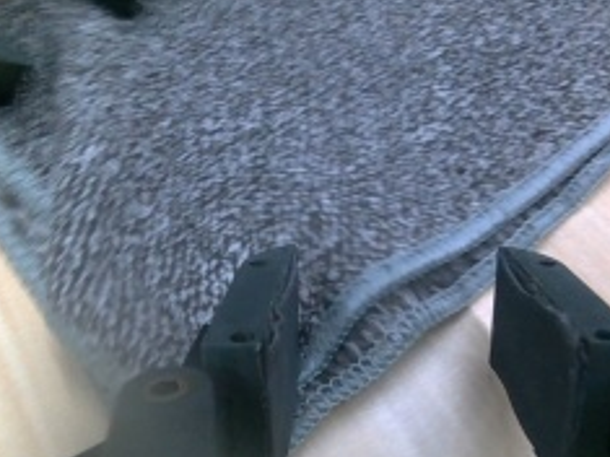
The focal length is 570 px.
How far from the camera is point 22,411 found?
0.353ft

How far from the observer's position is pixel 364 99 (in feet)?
0.425

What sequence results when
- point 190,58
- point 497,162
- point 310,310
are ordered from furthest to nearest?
point 190,58 > point 497,162 > point 310,310

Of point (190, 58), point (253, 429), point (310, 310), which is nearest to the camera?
point (253, 429)

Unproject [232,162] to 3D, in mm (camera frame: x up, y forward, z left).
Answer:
(13, 114, 14)

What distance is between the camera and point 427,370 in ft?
0.338

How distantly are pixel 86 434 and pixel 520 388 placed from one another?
7.6 cm

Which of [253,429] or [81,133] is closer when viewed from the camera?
[253,429]

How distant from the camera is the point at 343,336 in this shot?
92mm

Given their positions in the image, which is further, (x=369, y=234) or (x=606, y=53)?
(x=606, y=53)

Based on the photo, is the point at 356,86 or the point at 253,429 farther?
the point at 356,86

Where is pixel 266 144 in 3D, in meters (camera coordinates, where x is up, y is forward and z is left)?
(0.017, 0.119, 0.008)

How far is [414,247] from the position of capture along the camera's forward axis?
3.90 inches

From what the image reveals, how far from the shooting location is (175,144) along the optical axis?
0.119 metres

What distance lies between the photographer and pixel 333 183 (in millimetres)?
110

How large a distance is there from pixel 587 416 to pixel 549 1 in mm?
134

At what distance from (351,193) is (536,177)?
4.0 cm

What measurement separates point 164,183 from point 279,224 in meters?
0.024

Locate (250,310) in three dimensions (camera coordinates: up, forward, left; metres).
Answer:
(-0.011, 0.076, 0.007)

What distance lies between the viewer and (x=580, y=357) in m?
0.066

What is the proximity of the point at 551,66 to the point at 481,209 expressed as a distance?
0.057 meters

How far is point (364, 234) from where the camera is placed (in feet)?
0.331
